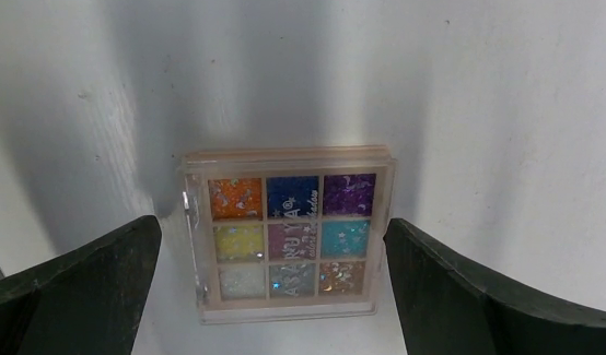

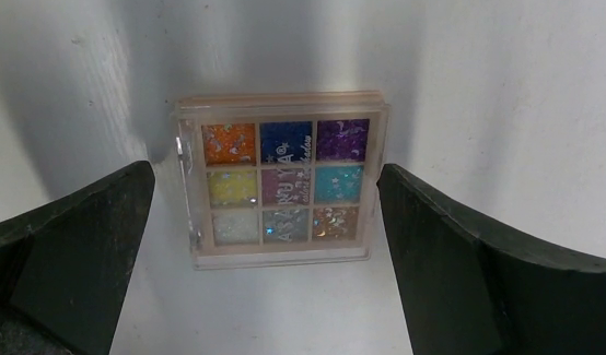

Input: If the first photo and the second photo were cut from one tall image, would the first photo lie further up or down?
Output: up
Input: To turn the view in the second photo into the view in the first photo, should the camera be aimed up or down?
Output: up
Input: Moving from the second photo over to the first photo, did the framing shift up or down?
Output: up
